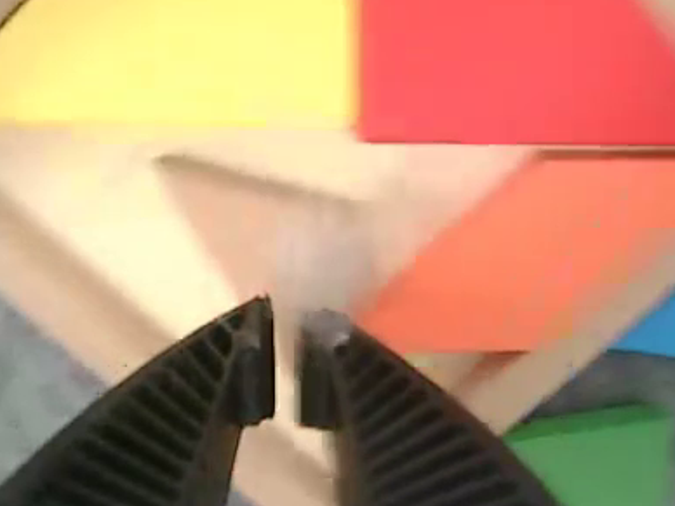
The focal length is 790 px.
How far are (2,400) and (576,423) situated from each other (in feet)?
0.356

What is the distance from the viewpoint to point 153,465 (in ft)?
0.306

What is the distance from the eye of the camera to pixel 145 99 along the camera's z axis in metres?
0.124

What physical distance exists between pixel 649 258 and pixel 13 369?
11.6 cm

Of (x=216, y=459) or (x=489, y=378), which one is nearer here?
(x=216, y=459)

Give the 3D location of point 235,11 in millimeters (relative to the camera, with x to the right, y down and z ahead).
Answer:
(-16, -38, 120)

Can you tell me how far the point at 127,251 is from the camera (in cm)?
13.8

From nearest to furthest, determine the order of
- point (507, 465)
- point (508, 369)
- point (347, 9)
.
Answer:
point (507, 465), point (347, 9), point (508, 369)

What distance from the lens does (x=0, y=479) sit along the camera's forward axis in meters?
0.154

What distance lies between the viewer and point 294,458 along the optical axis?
151mm

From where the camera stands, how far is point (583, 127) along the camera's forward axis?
0.131 meters

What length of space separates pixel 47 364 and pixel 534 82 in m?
0.100

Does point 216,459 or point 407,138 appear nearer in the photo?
point 216,459

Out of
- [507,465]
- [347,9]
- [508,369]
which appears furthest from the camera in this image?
[508,369]

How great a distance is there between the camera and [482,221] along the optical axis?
0.447ft

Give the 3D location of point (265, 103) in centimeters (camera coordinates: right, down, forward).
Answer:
(-1.2, -2.4, 12.6)

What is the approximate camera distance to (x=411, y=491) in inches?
3.55

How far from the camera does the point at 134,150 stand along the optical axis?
13.3cm

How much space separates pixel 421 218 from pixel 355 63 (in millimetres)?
32

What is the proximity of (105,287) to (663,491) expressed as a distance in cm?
11.4

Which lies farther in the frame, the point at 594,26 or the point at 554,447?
the point at 554,447

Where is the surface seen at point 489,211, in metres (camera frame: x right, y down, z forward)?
(0.026, -0.007, 0.136)

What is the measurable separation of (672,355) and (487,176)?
4.9 cm
